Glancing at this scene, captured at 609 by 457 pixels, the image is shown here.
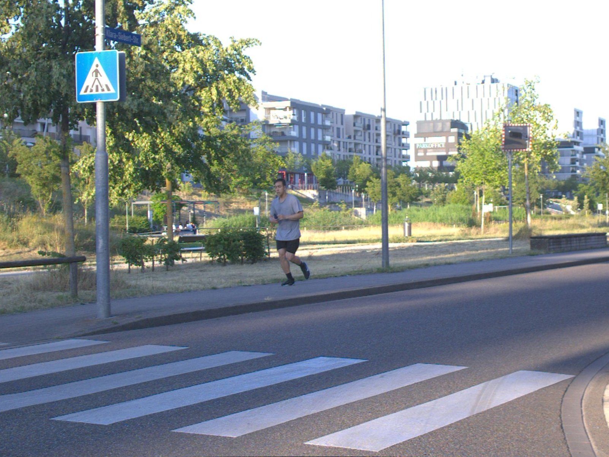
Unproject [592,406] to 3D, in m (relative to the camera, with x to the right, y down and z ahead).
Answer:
(2.20, 1.35, 10.00)

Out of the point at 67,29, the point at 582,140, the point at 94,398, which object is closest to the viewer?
the point at 94,398

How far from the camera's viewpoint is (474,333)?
49.6 ft

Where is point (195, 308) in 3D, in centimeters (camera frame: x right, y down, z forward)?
(-142, 103, 1694)

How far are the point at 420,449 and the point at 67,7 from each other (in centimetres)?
1241

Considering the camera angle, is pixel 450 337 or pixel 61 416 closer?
pixel 61 416

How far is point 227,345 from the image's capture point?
13.6m

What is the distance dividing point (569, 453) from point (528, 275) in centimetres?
1807

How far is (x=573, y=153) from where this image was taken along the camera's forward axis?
163 feet

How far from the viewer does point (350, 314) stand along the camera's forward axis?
17.4 m

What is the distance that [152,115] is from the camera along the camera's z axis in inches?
771

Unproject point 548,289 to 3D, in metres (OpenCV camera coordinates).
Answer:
(4.22, 1.04, 22.60)

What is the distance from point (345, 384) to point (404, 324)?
17.3 feet

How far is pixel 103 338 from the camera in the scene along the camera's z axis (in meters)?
14.3

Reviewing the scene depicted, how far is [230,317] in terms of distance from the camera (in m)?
16.7

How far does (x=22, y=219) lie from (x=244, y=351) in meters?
32.9

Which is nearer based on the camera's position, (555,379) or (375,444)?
(375,444)

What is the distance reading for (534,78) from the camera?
4965 centimetres

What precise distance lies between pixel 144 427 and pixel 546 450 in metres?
2.70

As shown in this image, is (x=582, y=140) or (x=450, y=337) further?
(x=582, y=140)

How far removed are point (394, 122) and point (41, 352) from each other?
13.6 m

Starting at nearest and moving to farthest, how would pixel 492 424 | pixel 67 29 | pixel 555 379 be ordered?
pixel 492 424 < pixel 555 379 < pixel 67 29

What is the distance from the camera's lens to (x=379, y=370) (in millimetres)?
11822
